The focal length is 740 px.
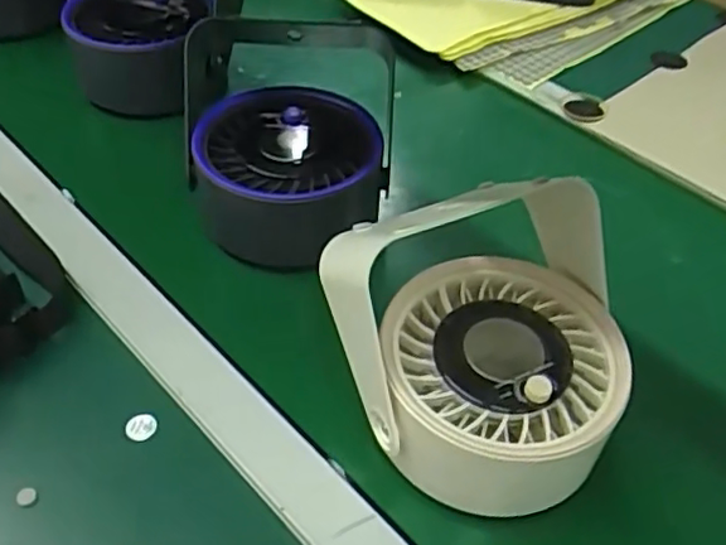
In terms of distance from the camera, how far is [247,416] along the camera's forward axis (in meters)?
0.458

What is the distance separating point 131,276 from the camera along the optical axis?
53.2 cm

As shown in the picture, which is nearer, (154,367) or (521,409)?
(521,409)

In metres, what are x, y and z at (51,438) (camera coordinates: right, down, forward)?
(-0.189, 0.101, 0.449)

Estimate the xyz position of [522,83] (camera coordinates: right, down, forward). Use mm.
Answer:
(161, -190, 747)

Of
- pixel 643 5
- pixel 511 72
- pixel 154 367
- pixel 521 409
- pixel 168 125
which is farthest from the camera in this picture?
pixel 643 5

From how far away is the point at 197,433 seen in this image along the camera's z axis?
45.5 centimetres

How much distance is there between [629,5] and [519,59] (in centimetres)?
18.3

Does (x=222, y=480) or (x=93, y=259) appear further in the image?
(x=93, y=259)

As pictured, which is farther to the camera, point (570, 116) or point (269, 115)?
point (570, 116)

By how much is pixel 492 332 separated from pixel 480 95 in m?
0.395

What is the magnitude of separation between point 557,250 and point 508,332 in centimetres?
6.1

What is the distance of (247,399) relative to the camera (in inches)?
18.34

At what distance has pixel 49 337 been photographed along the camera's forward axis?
481 mm

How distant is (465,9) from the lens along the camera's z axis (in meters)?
0.875

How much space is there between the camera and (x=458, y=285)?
0.462 meters

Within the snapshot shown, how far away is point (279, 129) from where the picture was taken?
1.837 ft

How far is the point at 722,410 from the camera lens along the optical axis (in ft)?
1.552

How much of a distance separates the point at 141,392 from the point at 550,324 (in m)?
0.259

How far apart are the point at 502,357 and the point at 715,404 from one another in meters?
0.166

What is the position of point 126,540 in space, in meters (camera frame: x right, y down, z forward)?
(-0.130, 0.147, 0.406)

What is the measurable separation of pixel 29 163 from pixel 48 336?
0.694ft

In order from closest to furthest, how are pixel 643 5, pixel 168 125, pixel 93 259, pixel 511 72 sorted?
pixel 93 259
pixel 168 125
pixel 511 72
pixel 643 5
